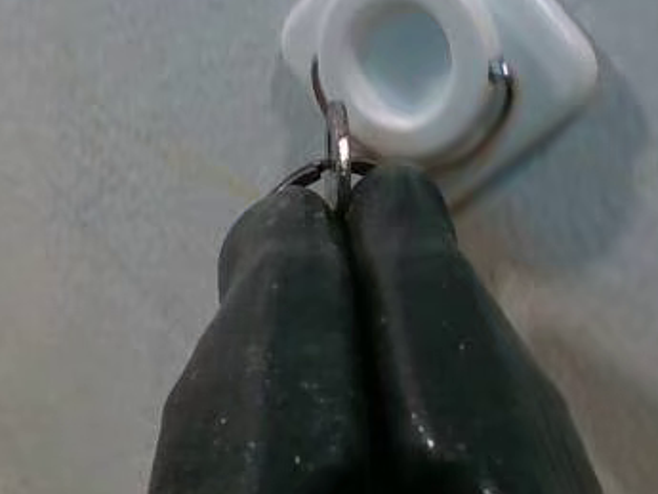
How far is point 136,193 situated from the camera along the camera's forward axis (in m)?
0.160

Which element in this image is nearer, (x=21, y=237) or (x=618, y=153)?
(x=618, y=153)

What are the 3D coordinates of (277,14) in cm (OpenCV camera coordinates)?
(-0.8, -3.7, 12.0)

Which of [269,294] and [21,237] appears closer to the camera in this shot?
[269,294]

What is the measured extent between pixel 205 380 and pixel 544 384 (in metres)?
0.031

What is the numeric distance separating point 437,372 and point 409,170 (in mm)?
45

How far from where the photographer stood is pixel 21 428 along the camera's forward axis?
0.227 metres

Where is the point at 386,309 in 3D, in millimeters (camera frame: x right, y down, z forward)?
(5, 6, 73)

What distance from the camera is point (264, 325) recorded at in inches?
2.58

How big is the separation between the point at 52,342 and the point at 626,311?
14.7cm

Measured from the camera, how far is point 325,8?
0.113m

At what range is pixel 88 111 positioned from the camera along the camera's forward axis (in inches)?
6.33

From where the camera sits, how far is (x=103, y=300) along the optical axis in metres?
0.180

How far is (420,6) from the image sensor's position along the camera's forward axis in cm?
10.4

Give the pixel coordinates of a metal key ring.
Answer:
(338,138)

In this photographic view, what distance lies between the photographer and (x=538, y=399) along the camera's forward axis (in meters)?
0.067

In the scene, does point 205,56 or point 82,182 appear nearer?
point 205,56

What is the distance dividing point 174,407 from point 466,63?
0.061m
